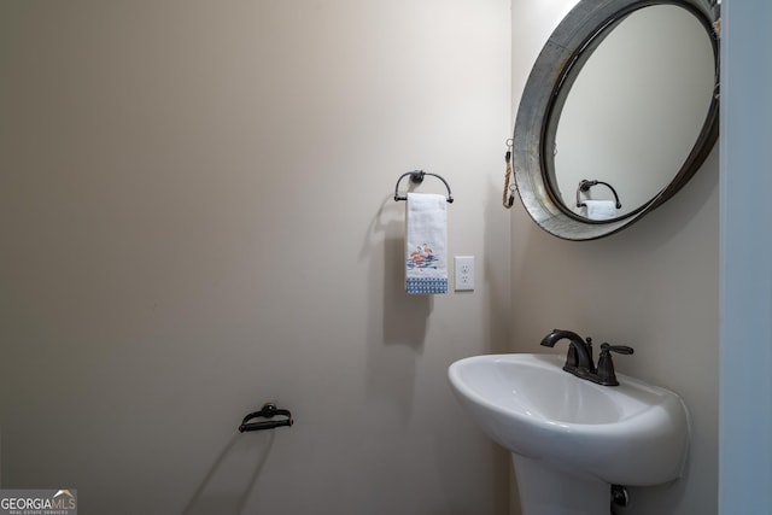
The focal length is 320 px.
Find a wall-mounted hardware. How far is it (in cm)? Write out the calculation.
Position in the image: (417, 180)
Opposite edges: (397, 182), (449, 185)
Apparent size = sqrt((449 - 397)**2 + (185 - 182)**2) = 52 px
True size ~ 18.8 cm
Distance from the camera = focal length * true size / apparent size = 320 * 18.8 / 52 = 115.7 cm
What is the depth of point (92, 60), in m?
0.99
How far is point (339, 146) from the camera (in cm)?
112.0
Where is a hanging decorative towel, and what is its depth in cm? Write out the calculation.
Position in the image: (426, 244)
Opposite edges: (426, 193), (426, 292)
Apparent size = 292 - 193 = 99 px
True size ~ 34.5 cm
Distance from the camera = focal length * true size / apparent size = 320 * 34.5 / 99 = 111.5 cm
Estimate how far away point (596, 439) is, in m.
0.64
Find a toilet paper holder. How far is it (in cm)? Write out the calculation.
Position in the image: (265, 414)
Opposite edges: (239, 426), (291, 414)
Apparent size = sqrt((291 - 239)**2 + (426 - 414)**2) = 53 px
True size ~ 17.4 cm
Distance from the camera = focal length * true size / apparent size = 320 * 17.4 / 53 = 105.1 cm
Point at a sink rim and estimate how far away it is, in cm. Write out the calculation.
Position in the image: (585, 440)
Opposite edges: (455, 394), (686, 452)
Apparent size = sqrt((686 - 455)**2 + (452 - 394)**2) = 238 px
True size ~ 50.3 cm
Distance from the camera = focal length * true size / apparent size = 320 * 50.3 / 238 = 67.6 cm
